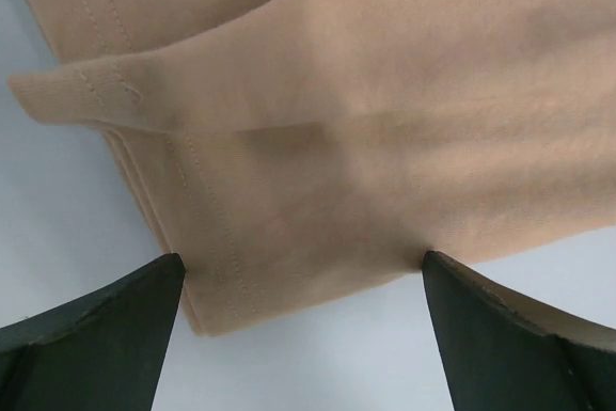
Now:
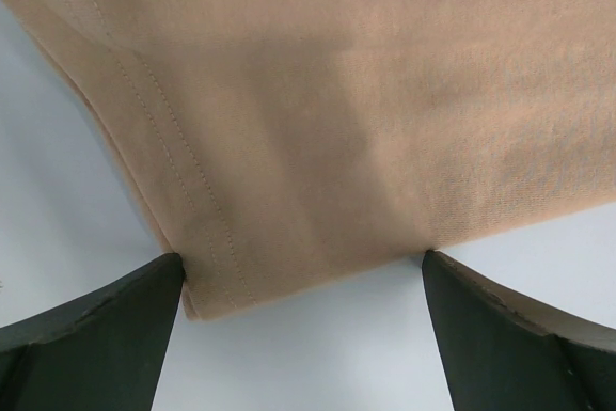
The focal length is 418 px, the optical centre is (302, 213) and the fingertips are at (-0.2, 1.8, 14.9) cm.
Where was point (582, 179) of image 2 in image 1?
[559, 212]
